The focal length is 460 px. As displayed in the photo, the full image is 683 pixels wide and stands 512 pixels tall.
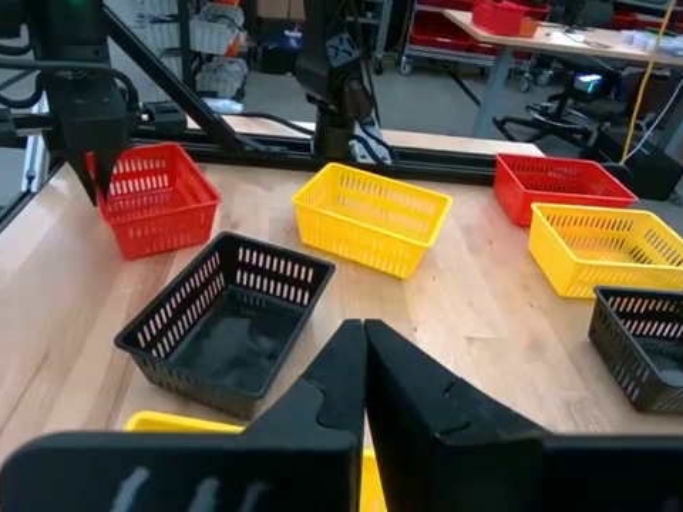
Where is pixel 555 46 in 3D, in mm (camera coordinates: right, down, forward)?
(1001, -983, 2199)

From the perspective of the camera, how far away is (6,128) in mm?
356

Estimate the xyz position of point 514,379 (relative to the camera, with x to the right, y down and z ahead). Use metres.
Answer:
(0.144, 0.103, 0.391)

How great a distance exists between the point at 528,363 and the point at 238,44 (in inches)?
128.94

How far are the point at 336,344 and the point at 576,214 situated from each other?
0.53 meters

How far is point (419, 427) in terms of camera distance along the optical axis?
6.4 cm

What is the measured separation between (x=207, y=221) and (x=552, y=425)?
0.35m

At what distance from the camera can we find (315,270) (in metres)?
0.40

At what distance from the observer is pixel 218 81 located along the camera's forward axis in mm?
2761

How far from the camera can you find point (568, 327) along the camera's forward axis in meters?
0.45

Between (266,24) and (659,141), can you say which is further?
(266,24)

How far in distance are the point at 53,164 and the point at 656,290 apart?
68.9 centimetres

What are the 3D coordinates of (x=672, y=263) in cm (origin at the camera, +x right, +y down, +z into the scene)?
(35.4, 0.9, 50.7)

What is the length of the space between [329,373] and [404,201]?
1.564 ft

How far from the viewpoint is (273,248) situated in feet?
1.32

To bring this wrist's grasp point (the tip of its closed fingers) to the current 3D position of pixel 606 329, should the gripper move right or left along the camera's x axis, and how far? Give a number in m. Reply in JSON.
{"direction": "right", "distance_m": 0.223}

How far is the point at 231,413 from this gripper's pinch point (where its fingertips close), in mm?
238

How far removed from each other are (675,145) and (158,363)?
3417mm

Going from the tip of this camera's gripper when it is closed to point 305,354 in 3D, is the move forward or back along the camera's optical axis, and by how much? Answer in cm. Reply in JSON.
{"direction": "forward", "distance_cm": 27.1}

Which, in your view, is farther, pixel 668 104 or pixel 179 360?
pixel 668 104

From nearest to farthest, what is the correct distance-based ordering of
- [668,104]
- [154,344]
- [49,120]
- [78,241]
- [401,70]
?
[154,344] < [49,120] < [78,241] < [668,104] < [401,70]

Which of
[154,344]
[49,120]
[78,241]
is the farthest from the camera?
[78,241]

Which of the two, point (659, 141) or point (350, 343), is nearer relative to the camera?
point (350, 343)

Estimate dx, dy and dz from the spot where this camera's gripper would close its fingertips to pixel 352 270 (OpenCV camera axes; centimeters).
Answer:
(0.6, -0.3, 37.0)

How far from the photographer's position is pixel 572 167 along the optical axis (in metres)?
0.65

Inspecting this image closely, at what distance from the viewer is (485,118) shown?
2902 millimetres

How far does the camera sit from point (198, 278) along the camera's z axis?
380 mm
